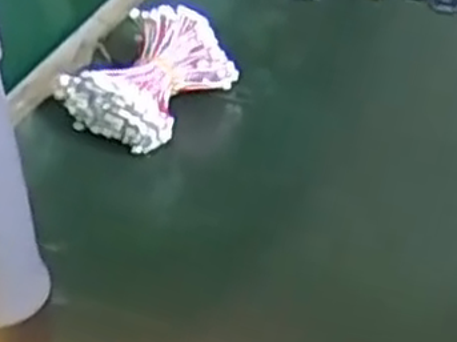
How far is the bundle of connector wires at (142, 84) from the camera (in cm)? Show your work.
Endpoints: (79, 130), (209, 20)
Actual span ≈ 10.8 cm
Span in pixels = √((209 - 79)² + (130 - 20)²) = 170 px
Focal length ≈ 880 px
Distance from the camera = focal length × actual span / span in pixels = 880 × 10.8 / 170 = 55.9 cm
